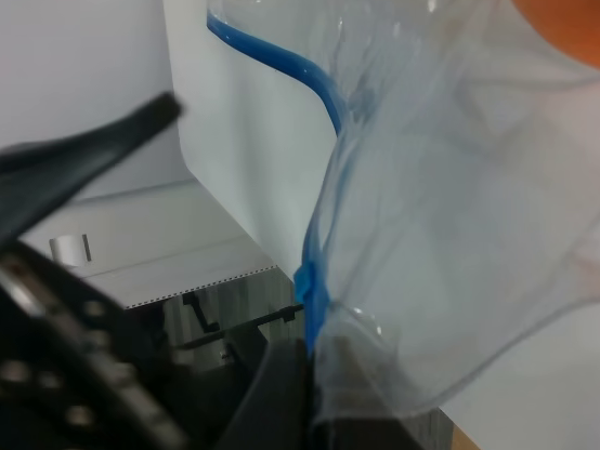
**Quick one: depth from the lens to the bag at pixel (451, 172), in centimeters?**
About 35.0 centimeters.

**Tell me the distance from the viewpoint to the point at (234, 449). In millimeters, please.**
Roughly 82 millimeters from the viewpoint.

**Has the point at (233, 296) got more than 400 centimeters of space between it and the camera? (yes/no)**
No.

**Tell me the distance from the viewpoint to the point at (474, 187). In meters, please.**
0.336 meters from the camera.

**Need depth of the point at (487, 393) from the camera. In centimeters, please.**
Roughly 35.7 centimeters from the viewpoint.

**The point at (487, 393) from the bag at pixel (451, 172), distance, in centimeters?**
11.9 centimeters or so.

